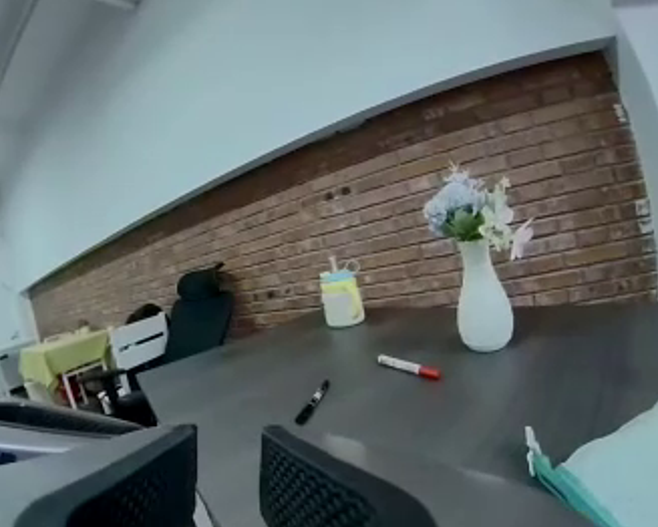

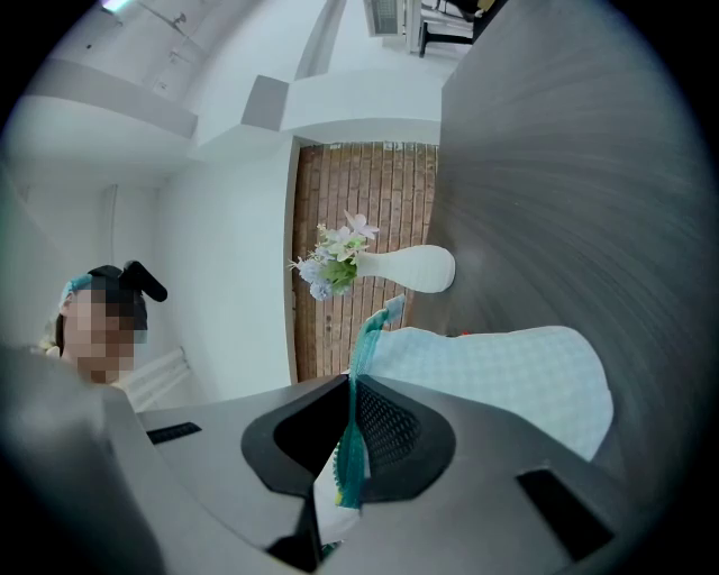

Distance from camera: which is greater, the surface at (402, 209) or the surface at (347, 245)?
the surface at (402, 209)
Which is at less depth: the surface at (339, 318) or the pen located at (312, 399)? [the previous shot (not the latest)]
the pen located at (312, 399)
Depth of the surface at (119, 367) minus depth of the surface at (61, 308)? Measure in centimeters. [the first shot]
-111.4 centimeters
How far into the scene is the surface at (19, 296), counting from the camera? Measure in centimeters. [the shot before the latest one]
259.1 centimeters
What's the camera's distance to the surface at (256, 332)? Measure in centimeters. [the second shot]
100.4 centimeters
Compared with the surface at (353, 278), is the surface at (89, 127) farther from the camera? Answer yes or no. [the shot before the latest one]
yes
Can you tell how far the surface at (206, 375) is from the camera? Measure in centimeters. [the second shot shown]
124.7 centimeters
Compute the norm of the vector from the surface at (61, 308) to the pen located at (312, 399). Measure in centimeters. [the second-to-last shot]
330.3 centimeters
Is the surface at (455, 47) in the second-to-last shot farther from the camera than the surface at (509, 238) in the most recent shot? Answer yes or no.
yes
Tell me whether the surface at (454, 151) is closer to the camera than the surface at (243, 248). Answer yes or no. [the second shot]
yes
